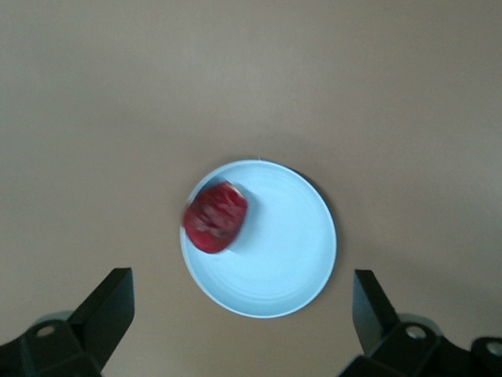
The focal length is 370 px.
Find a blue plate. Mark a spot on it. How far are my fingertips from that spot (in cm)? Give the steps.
Where the fingertips would meet: pixel (243, 291), depth: about 16.4 cm
Blue plate: pixel (277, 265), depth: about 48.0 cm
Forward = object depth - fingertip depth = 48.0 - 16.4 = 31.6 cm
Right of the fingertips: about 2.4 cm
Down from the fingertips: about 8.7 cm
Total distance = sqrt(forward^2 + right^2 + down^2) = sqrt(31.6^2 + 2.4^2 + 8.7^2) = 32.9 cm
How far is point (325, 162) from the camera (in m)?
0.467
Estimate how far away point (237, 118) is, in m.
0.490
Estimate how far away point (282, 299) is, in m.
0.476
